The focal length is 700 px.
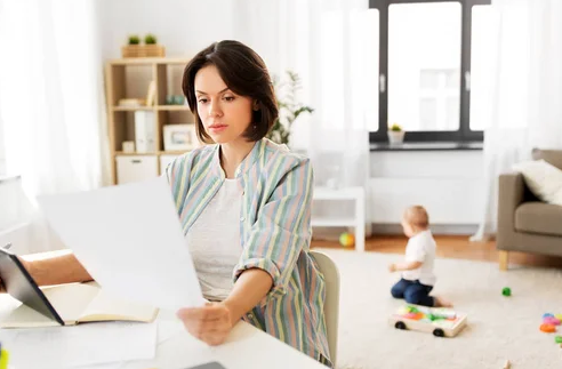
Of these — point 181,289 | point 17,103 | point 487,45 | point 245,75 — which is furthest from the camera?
point 487,45

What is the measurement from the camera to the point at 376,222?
5176 mm

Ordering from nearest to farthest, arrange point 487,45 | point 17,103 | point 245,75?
point 245,75 → point 17,103 → point 487,45

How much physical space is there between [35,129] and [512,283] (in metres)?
2.70

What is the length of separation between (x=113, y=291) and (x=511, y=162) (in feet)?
14.2

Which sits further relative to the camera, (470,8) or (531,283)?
(470,8)

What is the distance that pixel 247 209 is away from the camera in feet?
4.57

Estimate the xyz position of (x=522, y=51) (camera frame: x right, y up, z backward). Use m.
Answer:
(1.66, 0.91, -4.90)

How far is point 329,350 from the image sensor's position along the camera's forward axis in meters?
1.47

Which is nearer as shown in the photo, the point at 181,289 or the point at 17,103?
the point at 181,289

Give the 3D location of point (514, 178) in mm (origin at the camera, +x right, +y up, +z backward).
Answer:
(1321, 33, -4036)

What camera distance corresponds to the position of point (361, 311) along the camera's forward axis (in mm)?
3376

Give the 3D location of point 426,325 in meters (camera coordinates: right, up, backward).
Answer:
(0.62, -0.60, -3.05)

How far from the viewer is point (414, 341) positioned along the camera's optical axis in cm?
295

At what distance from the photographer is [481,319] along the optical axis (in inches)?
128

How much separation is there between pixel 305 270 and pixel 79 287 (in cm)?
44

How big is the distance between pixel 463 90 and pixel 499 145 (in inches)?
21.9

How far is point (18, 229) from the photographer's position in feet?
12.1

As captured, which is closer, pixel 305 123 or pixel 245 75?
pixel 245 75

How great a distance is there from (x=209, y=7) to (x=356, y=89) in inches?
47.5

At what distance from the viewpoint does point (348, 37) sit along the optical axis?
4969 millimetres

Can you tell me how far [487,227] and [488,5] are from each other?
1.58m

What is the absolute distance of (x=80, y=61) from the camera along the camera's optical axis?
4.29m
